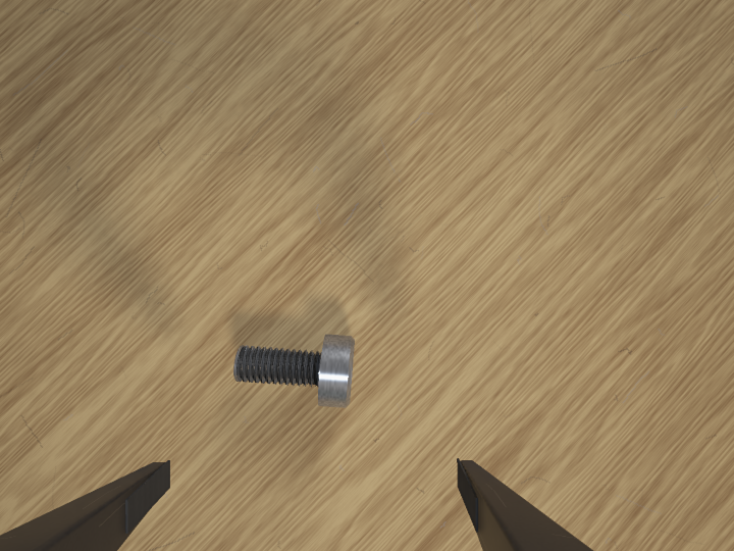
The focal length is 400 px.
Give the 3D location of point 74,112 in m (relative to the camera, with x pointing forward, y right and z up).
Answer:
(0.193, -0.140, 0.078)

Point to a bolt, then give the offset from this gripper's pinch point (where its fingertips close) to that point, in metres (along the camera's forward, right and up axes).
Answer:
[303, 368], offset (0.038, -0.009, 0.025)

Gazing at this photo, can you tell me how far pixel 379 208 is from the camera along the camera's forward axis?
194 millimetres

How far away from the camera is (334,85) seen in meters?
0.197

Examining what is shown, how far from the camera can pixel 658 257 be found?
0.641 ft

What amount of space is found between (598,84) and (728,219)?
0.092m

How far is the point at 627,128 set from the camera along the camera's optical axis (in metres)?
0.199

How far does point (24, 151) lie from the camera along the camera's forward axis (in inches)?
7.53

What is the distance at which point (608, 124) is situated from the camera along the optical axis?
0.199 m

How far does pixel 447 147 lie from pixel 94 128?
6.70 inches

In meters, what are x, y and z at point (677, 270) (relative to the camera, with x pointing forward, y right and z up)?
(0.195, 0.151, 0.002)

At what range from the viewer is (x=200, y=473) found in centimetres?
18.4

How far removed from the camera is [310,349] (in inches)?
7.44

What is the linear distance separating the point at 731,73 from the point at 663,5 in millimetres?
49

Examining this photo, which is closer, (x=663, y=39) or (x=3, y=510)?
(x=3, y=510)

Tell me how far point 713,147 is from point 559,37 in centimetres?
9.4
